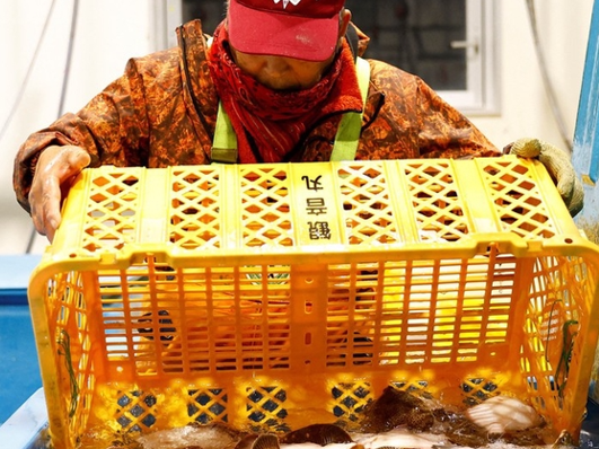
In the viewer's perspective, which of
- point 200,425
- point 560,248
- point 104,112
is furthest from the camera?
point 104,112

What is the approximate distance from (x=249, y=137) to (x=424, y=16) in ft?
10.1

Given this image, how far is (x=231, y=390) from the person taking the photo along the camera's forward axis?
1783mm

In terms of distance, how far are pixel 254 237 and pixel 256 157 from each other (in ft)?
2.22

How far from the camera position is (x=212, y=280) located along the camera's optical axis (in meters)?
1.63

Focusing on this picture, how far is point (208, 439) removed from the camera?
1.66 metres

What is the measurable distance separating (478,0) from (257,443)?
11.6 ft

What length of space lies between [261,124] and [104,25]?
259 cm

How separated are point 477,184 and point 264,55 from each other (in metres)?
0.60

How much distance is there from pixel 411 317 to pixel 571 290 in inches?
12.1

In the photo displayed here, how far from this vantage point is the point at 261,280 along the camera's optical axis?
64.7 inches

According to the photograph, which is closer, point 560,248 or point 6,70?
point 560,248

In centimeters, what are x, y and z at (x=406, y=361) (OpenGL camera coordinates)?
(22, -28, -184)

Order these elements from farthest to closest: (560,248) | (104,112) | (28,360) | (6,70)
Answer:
(6,70), (28,360), (104,112), (560,248)

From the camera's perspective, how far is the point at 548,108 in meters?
4.48

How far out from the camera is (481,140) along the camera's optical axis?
7.17 feet

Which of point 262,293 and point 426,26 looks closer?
point 262,293

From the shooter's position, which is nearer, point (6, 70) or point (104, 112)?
point (104, 112)

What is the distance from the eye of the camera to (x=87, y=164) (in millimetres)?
1702

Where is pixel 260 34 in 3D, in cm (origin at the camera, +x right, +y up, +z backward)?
(-8, 40, -191)

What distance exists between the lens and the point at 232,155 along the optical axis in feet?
6.82

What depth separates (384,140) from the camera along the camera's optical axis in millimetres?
2192

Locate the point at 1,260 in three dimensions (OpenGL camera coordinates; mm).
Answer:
(-1218, -146, -3748)
